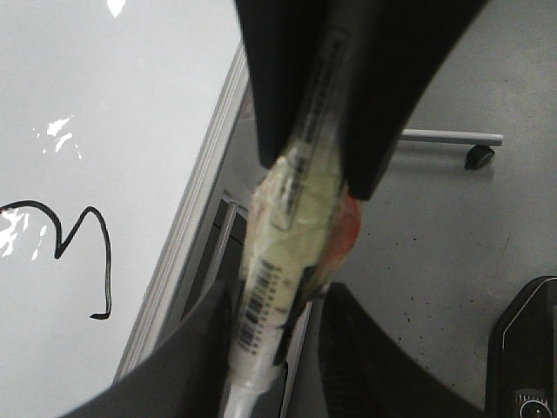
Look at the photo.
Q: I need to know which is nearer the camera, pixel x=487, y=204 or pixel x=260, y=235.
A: pixel x=260, y=235
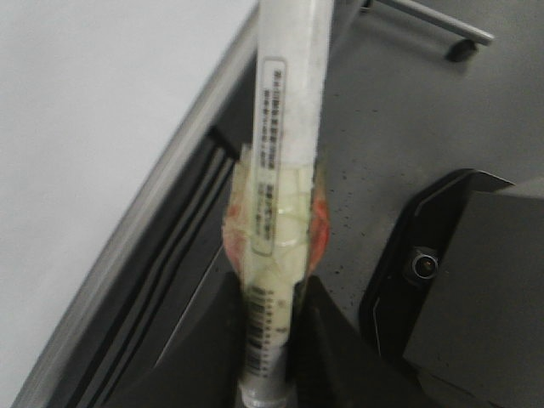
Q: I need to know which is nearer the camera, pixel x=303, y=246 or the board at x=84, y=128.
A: pixel x=303, y=246
